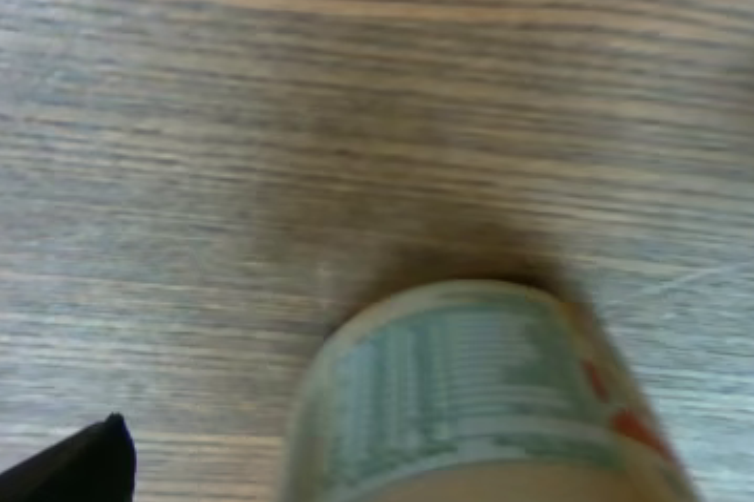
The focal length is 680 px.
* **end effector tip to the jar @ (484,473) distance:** 1.8 cm.
